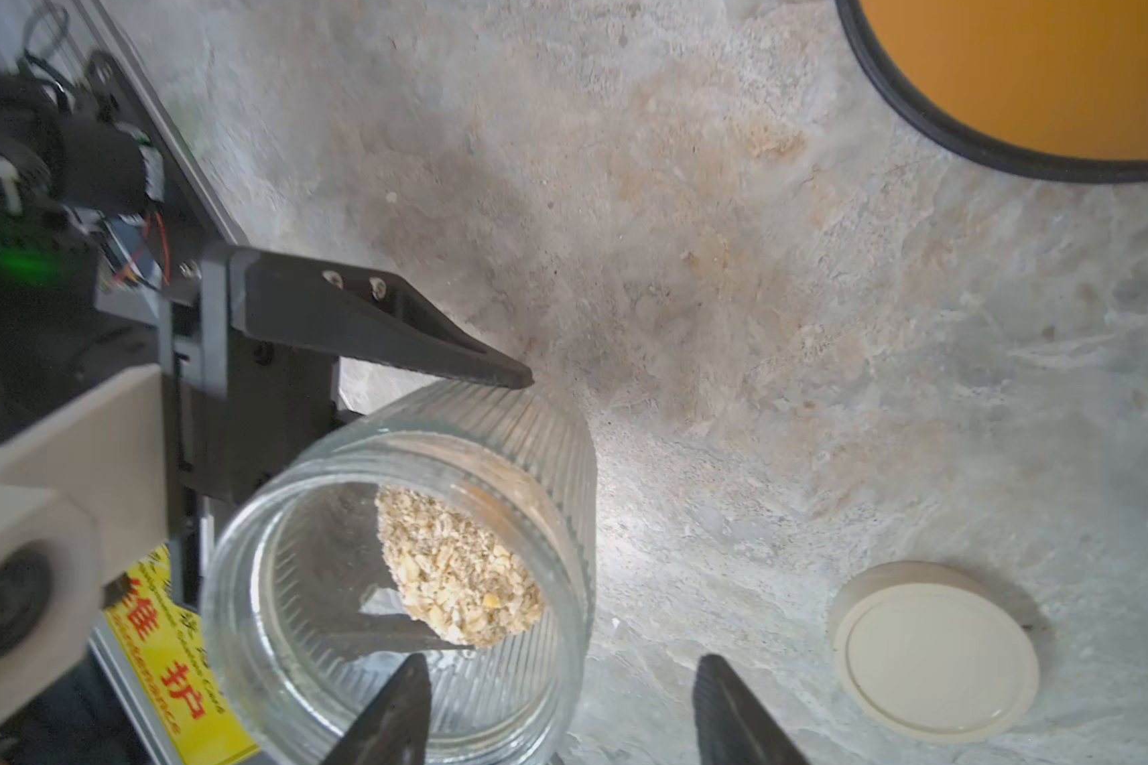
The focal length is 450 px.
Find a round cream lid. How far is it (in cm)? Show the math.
Position in the image: (938, 665)
Edge pixels: (870, 715), (986, 597)
Apparent size = sqrt((986 - 870)**2 + (715 - 597)**2) = 165 px
Real size ~ 8.1 cm
Depth = focal length * real size / apparent size = 450 * 8.1 / 165 = 22.1 cm
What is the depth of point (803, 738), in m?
0.27
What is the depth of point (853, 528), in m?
0.24
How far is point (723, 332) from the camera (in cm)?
24.8
